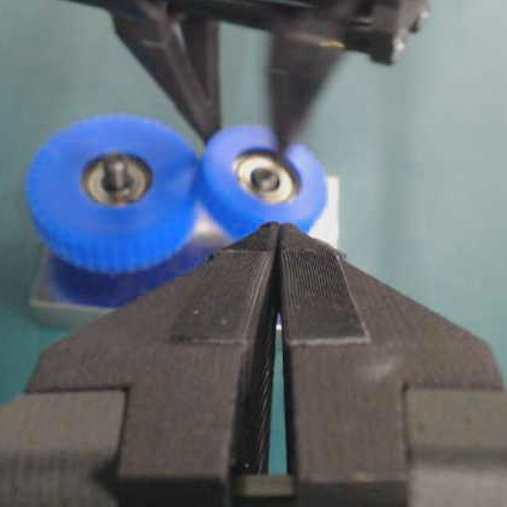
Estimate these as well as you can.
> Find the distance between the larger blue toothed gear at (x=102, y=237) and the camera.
0.34 metres or so.
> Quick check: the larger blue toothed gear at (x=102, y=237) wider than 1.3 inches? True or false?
True
